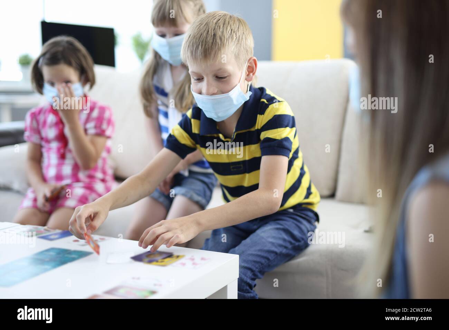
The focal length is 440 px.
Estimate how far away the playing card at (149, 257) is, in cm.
87.6
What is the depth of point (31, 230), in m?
1.105
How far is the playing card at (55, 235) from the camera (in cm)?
105.4
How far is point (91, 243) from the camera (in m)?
0.923
